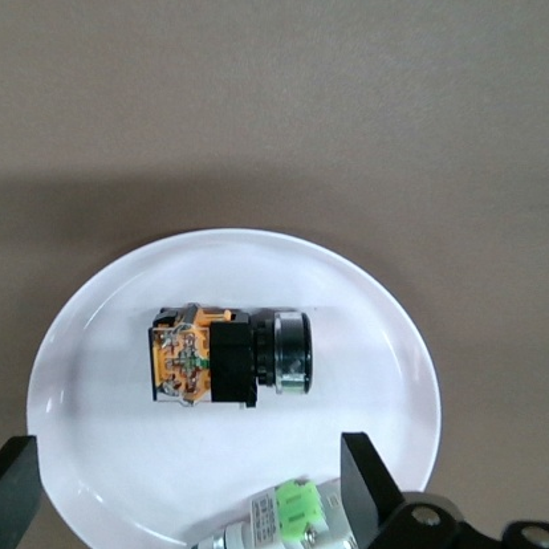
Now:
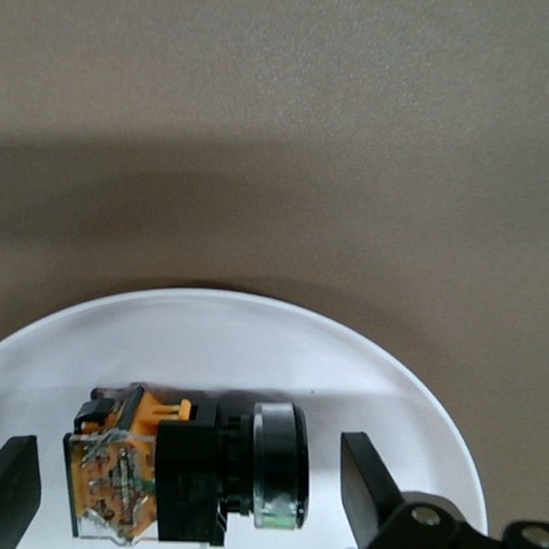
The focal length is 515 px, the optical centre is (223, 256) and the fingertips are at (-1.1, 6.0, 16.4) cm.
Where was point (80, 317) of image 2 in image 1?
[150, 255]
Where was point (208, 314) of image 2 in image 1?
[241, 251]
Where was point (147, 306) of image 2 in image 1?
[198, 247]
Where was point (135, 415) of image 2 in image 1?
[194, 318]
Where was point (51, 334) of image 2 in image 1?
[130, 269]
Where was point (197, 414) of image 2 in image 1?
[236, 317]
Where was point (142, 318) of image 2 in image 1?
[195, 255]
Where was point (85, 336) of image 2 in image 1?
[154, 270]
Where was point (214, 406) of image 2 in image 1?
[246, 315]
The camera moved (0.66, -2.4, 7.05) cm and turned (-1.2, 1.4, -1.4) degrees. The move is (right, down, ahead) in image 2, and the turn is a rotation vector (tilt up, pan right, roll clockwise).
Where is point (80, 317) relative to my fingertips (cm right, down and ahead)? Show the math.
Match in image 1: (150, 255)
Lens distortion: small
Without the rotation = (150, 255) rotated by (1.2, -1.4, 1.4) degrees = (137, 242)
Disparity in y = 242 − 317 = -75 px
Pixels from centre = 242 − 256 = -14 px
Depth = (focal length × move down − pixels from centre × move ahead) / disparity = (515 × (-2.4) − (-14) × 7.05) / (-75) = (-1236 − (-98.7)) / (-75) = -1137.3 / (-75) = 15.2 cm
Right of the camera = (x − centre x) × depth / focal length = (80 − 223) × 15.2 / 515 = -4.2 cm
Down from the camera = (y − centre y) × depth / focal length = (317 − 256) × 15.2 / 515 = 1.8 cm
Offset = (right, down, depth) − fingertips = (-4.2, 1.8, 15.2) − (-1.1, 6.0, 16.4) = (-3.1, -4.2, -1.2) cm
Between the fingers? no
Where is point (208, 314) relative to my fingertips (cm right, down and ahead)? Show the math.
Match in image 1: (241, 251)
Lens distortion: small
Without the rotation = (241, 251) rotated by (1.2, -1.4, 1.4) degrees = (229, 241)
Disparity in y = 241 − 314 = -73 px
Pixels from centre = 241 − 256 = -15 px
Depth = (focal length × move down − pixels from centre × move ahead) / disparity = (515 × (-2.4) − (-15) × 7.05) / (-73) = (-1236 − (-105.75)) / (-73) = -1130.25 / (-73) = 15.5 cm
Right of the camera = (x − centre x) × depth / focal length = (208 − 223) × 15.5 / 515 = -0.5 cm
Down from the camera = (y − centre y) × depth / focal length = (314 − 256) × 15.5 / 515 = 1.7 cm
Offset = (right, down, depth) − fingertips = (-0.5, 1.7, 15.5) − (-1.1, 6.0, 16.4) = (0.6, -4.3, -0.9) cm
Between the fingers? no
